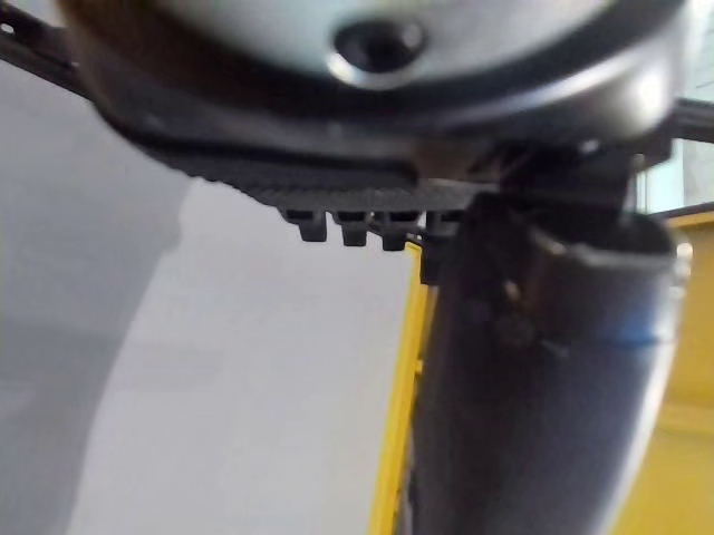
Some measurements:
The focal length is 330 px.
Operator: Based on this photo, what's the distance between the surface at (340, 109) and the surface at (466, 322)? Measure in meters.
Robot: roughly 0.038 m
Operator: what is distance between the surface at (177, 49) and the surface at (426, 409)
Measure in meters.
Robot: roughly 0.068 m
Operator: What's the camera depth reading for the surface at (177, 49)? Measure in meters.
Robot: roughly 0.041 m
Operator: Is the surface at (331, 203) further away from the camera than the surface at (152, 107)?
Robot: yes
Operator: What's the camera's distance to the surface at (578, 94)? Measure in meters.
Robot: roughly 0.044 m
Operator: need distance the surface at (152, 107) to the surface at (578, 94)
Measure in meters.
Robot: roughly 0.057 m
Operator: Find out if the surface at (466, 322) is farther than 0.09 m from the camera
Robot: no
